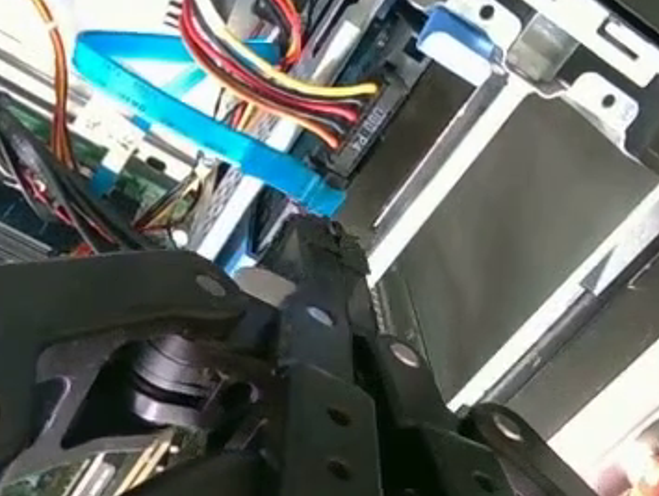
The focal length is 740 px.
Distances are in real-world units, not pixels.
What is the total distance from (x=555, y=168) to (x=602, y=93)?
0.089 metres

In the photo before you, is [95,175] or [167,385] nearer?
[167,385]

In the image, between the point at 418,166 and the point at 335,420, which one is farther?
the point at 418,166

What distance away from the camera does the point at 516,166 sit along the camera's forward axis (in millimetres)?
293

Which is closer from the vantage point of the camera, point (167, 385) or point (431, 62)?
point (167, 385)

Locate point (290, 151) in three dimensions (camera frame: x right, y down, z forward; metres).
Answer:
(-0.010, -0.024, 0.190)

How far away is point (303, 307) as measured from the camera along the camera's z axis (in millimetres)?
127

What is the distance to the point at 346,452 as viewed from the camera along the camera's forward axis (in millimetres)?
84

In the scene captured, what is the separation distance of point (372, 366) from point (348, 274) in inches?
1.10

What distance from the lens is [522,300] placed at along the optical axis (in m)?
0.245

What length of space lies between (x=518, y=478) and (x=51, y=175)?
8.28 inches

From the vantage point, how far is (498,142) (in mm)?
319

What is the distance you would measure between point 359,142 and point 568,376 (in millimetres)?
82

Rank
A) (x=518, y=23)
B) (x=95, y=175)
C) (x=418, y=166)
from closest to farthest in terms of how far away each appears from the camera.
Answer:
(x=518, y=23)
(x=418, y=166)
(x=95, y=175)

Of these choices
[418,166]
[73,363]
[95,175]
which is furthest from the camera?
[95,175]

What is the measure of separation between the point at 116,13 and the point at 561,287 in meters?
0.221

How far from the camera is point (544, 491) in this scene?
10.8 cm

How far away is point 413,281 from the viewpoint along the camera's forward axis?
0.325 metres

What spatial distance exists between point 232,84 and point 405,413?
0.322 feet

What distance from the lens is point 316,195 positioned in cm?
18.3

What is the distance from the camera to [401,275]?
339 mm

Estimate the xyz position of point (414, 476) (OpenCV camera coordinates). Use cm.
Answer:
(1.1, 3.1, 9.9)

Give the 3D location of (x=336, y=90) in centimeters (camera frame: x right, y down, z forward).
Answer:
(0.1, -3.7, 17.6)
